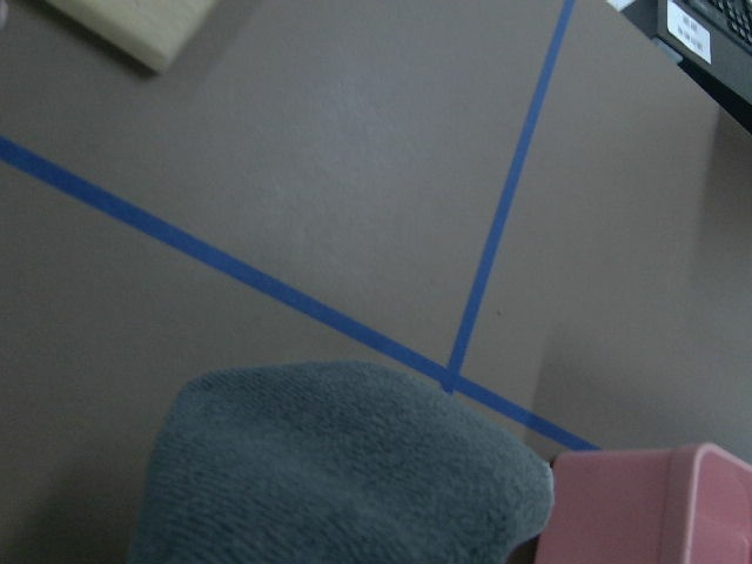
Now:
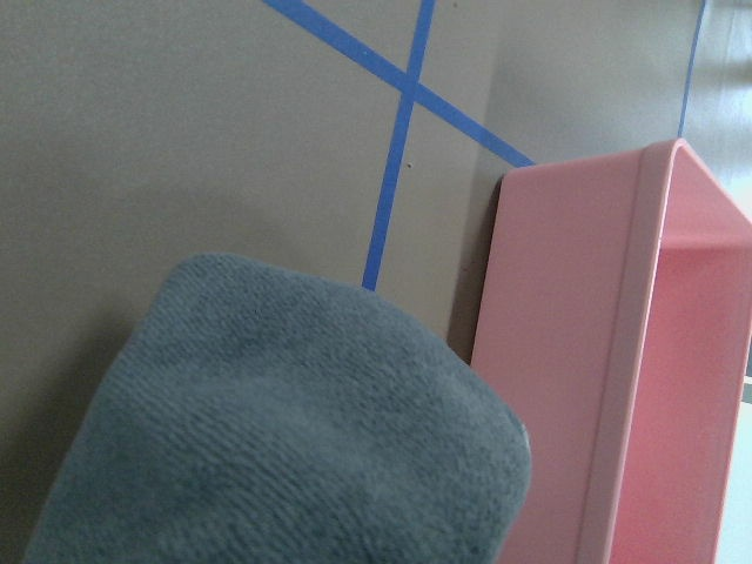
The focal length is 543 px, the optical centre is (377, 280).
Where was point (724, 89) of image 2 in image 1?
out of view
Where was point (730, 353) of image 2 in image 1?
out of view
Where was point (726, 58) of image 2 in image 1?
out of view
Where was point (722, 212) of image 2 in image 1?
out of view
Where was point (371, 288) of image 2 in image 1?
hidden
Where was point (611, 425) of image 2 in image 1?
out of view
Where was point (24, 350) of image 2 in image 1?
[23, 457]
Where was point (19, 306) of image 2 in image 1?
[30, 418]
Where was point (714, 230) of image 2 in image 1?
out of view
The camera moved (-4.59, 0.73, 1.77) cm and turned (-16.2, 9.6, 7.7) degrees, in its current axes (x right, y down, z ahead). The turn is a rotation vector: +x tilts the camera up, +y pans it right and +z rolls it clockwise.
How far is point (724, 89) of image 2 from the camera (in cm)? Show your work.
In image 1: out of view, so can't triangulate
Estimated depth ≈ 66.7 cm
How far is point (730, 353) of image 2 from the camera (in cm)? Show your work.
In image 1: out of view, so can't triangulate
Estimated depth ≈ 44.3 cm
